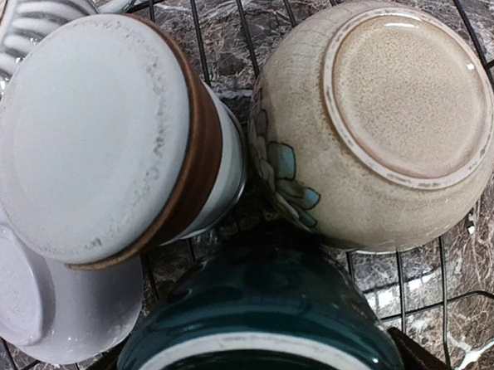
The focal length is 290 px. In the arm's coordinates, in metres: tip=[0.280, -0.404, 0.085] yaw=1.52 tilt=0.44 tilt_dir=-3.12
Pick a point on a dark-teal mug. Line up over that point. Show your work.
Dark-teal mug: pixel (266, 318)
Spot straight below the gripper: (268, 294)
Gap right in the picture ≈ 0.001 m
Gap up in the picture ≈ 0.029 m (measured parallel to the ground, though from here the point appears below the landing spot)
Picture right, in the arm's axes = (cos(yaw), sin(yaw)) = (cos(1.52), sin(1.52)) = (0.051, 0.999)
Picture up, in the arm's axes = (-sin(yaw), cos(yaw)) = (-0.999, 0.051)
Move = gap right × picture right + gap up × picture up = 0.001 × (0.051, 0.999) + 0.029 × (-0.999, 0.051) = (-0.029, 0.002) m
Target = tip + move = (0.280, -0.404) + (-0.029, 0.002) = (0.251, -0.402) m
Distance to move = √((-0.029)² + 0.002²) = 0.029 m
Already lined up (within 0.02 m)? 0.029 ≥ 0.02, so no
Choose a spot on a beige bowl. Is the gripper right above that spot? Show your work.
Beige bowl: pixel (374, 123)
Spot straight below the gripper: (268, 294)
Gap right in the picture ≈ 0.030 m
Gap up in the picture ≈ 0.074 m
Picture right, in the arm's axes = (cos(yaw), sin(yaw)) = (cos(1.52), sin(1.52)) = (0.051, 0.999)
Picture up, in the arm's axes = (-sin(yaw), cos(yaw)) = (-0.999, 0.051)
Move = gap right × picture right + gap up × picture up = 0.030 × (0.051, 0.999) + 0.074 × (-0.999, 0.051) = (-0.072, 0.034) m
Target = tip + move = (0.280, -0.404) + (-0.072, 0.034) = (0.208, -0.370) m
Distance to move = √((-0.072)² + 0.034²) = 0.080 m
Lined up (within 0.02 m)? 0.080 ≥ 0.02, so no
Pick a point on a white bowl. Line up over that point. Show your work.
White bowl: pixel (63, 314)
Spot straight below the gripper: (268, 294)
Gap right in the picture ≈ -0.086 m
Gap up in the picture ≈ 0.006 m (measured parallel to the ground, though from here the point appears below the landing spot)
Picture right, in the arm's axes = (cos(yaw), sin(yaw)) = (cos(1.52), sin(1.52)) = (0.051, 0.999)
Picture up, in the arm's axes = (-sin(yaw), cos(yaw)) = (-0.999, 0.051)
Move = gap right × picture right + gap up × picture up = -0.086 × (0.051, 0.999) + 0.006 × (-0.999, 0.051) = (-0.010, -0.086) m
Target = tip + move = (0.280, -0.404) + (-0.010, -0.086) = (0.270, -0.490) m
Distance to move = √((-0.010)² + (-0.086)²) = 0.087 m
Already lined up (within 0.02 m)? 0.087 ≥ 0.02, so no
